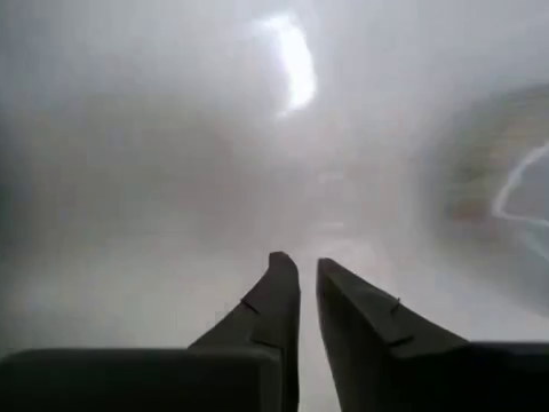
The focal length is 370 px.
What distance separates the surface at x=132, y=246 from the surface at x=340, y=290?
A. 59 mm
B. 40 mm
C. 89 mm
C
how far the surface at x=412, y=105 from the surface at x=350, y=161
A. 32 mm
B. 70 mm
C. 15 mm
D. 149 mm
A
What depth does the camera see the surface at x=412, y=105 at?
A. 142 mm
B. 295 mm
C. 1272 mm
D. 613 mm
A
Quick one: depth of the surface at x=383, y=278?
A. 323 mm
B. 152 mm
B
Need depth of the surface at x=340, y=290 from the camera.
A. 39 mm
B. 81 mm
B
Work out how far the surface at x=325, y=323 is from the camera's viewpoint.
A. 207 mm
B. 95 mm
B
